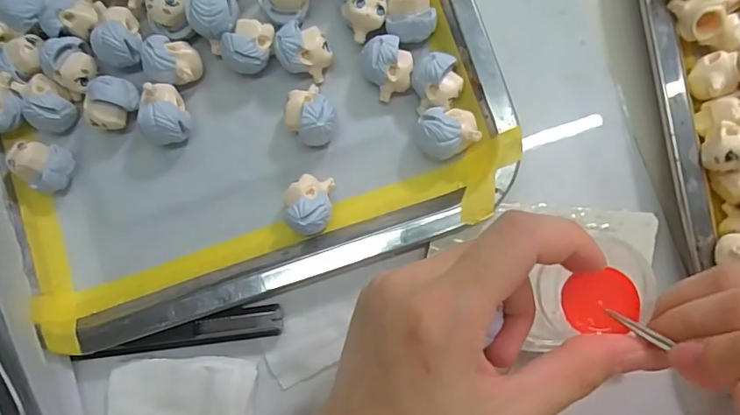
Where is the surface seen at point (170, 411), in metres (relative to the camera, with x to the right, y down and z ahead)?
(-0.098, 0.100, 0.242)

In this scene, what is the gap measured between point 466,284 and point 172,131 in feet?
0.54

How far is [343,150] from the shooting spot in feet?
0.81

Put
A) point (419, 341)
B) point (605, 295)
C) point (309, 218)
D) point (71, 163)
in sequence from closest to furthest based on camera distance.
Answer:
point (419, 341) → point (605, 295) → point (309, 218) → point (71, 163)

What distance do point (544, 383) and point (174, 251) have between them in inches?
7.21

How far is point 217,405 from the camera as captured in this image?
240 mm

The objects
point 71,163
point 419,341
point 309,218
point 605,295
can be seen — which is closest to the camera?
point 419,341

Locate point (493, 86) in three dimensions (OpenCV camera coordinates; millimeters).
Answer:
(58, -58, 234)

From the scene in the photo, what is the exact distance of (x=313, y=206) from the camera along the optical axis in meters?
0.23

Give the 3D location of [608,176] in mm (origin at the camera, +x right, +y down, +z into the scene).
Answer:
(118, -15, 244)

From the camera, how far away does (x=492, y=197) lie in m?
0.23

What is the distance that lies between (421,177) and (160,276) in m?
0.14

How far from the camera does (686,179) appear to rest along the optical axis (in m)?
0.22

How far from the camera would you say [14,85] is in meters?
0.25

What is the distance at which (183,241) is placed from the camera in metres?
0.25

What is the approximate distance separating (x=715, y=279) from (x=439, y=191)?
0.387ft

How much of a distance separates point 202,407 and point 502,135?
0.20 m

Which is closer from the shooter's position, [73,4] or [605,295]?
[605,295]

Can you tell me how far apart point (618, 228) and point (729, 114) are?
6.9cm

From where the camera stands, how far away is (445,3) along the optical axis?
24.1 centimetres

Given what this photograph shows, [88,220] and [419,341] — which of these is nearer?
[419,341]

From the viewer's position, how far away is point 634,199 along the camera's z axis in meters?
0.24

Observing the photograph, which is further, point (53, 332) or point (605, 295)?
point (53, 332)
